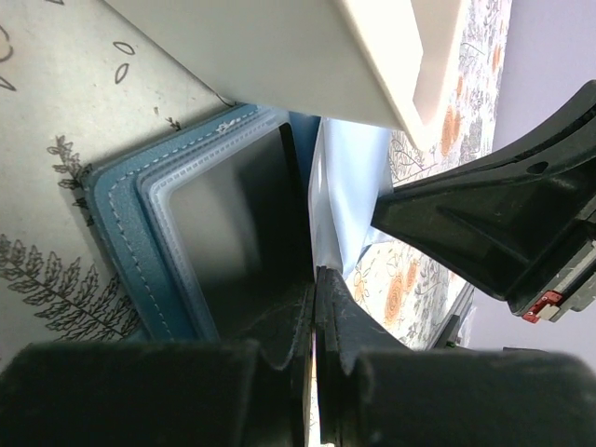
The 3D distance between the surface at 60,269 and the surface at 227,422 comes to 2.8 inches.
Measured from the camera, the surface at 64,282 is 3.4 inches away.
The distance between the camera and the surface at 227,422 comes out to 1.2 inches.
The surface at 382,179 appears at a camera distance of 7.8 inches.
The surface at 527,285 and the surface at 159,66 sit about 6.9 inches from each other.
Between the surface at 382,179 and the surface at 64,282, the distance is 5.8 inches.
